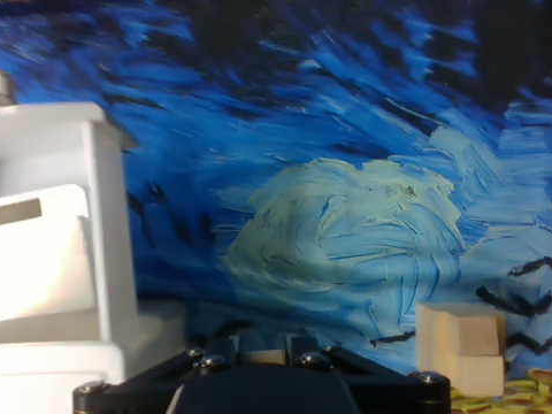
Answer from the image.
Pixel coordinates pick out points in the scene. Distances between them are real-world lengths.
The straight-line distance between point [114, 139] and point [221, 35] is 199 millimetres.
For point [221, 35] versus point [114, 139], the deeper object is point [221, 35].
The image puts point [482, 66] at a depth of 505 millimetres.
